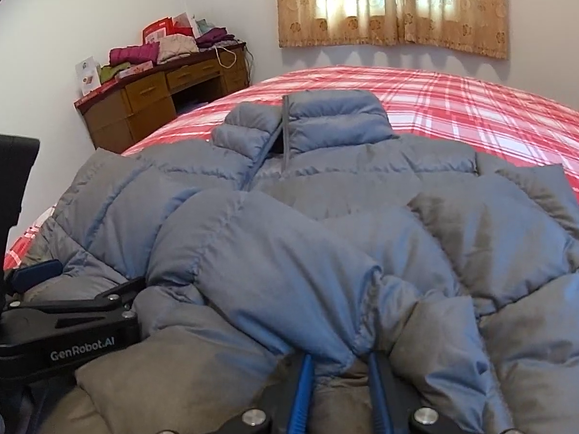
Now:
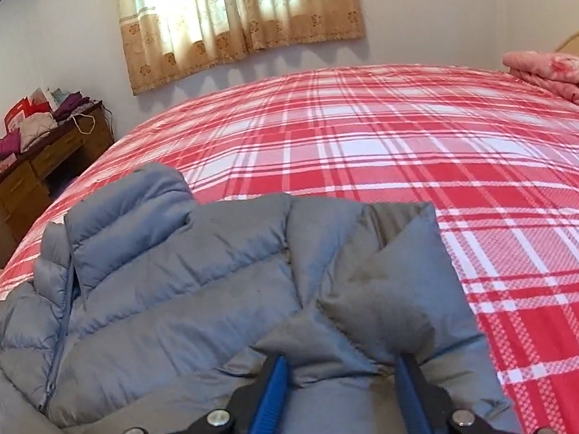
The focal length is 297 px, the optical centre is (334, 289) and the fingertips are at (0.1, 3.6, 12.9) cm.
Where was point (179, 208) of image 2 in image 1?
[385, 129]
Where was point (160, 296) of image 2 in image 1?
[381, 169]
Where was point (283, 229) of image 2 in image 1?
[475, 161]
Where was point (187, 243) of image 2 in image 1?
[402, 148]
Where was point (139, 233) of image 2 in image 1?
[354, 131]
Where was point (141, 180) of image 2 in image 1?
[360, 98]
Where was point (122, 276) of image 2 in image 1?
[338, 151]
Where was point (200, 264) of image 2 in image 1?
[416, 161]
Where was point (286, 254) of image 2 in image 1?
[479, 174]
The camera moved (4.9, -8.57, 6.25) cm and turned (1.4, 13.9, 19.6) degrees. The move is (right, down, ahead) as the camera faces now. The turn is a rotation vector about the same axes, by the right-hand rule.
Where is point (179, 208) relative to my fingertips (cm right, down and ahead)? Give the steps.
Match in image 1: (385, 129)
Lens distortion: too large to triangulate
Estimated depth ≈ 19.3 cm
Right of the camera ≈ -11.5 cm
Down from the camera ≈ -6.0 cm
Offset = (right, down, depth) - fingertips = (-11.5, -6.0, 19.3) - (0.1, 3.6, 12.9) = (-11.6, -9.6, 6.4) cm
Would the fingertips close on that exact spot? no
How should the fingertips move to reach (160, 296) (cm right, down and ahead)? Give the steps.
Match in image 1: (381, 169)
Lens distortion: too large to triangulate
Estimated depth ≈ 13.7 cm
Right of the camera ≈ -9.1 cm
Down from the camera ≈ 0.4 cm
Offset = (right, down, depth) - fingertips = (-9.1, 0.4, 13.7) - (0.1, 3.6, 12.9) = (-9.2, -3.2, 0.8) cm
Would the fingertips close on that exact spot? no
